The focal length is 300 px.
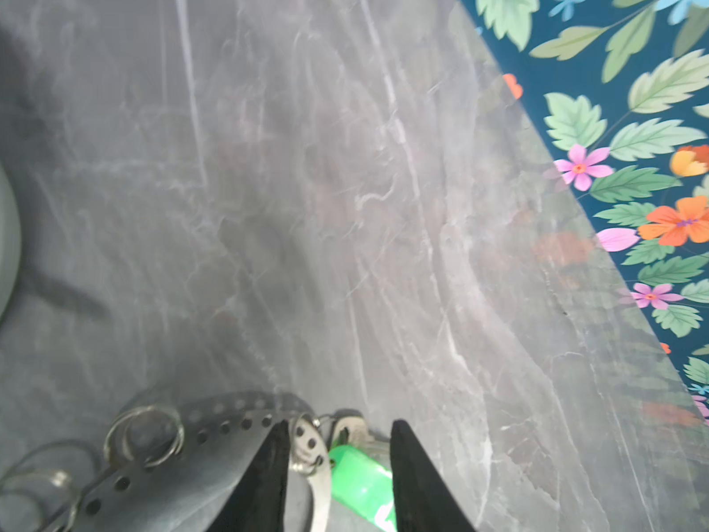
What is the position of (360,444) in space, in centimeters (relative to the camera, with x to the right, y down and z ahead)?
(0.3, 8.4, 14.8)

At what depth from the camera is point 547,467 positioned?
24.0 cm

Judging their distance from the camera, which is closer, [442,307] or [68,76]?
[68,76]

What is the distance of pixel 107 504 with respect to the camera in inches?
3.60

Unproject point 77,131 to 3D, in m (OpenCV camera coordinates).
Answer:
(-0.100, -0.046, 0.104)

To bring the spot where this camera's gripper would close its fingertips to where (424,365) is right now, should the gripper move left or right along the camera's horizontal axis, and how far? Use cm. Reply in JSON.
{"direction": "right", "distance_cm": 4.7}

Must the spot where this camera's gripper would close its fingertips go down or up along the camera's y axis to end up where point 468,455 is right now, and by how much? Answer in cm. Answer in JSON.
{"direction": "down", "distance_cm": 6.1}

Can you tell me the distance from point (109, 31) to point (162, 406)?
0.139 metres

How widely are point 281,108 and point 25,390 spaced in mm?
146

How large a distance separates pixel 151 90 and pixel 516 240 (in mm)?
280

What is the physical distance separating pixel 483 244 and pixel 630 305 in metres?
0.341

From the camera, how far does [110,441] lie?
95 mm

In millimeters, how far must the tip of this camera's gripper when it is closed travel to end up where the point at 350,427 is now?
58

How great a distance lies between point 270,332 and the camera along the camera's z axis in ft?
0.433

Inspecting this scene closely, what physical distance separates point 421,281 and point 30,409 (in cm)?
18.0

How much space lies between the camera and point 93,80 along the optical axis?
0.359ft

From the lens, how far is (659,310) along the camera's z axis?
48.1 centimetres

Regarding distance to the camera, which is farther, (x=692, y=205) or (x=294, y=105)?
(x=692, y=205)

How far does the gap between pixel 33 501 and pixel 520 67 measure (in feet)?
1.527

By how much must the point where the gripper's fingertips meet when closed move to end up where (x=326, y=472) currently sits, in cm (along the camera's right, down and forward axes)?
(-0.8, 3.5, 3.8)

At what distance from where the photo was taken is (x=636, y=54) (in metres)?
0.297

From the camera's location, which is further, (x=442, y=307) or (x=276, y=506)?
(x=442, y=307)

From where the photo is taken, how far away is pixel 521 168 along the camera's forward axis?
306 millimetres

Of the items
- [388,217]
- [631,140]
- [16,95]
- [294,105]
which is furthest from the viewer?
[631,140]

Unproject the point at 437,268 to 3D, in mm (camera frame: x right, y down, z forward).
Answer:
(56, 2, 205)

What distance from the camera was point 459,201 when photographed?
0.234 m

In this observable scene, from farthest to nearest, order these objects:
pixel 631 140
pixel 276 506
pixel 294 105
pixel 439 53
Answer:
1. pixel 631 140
2. pixel 439 53
3. pixel 294 105
4. pixel 276 506
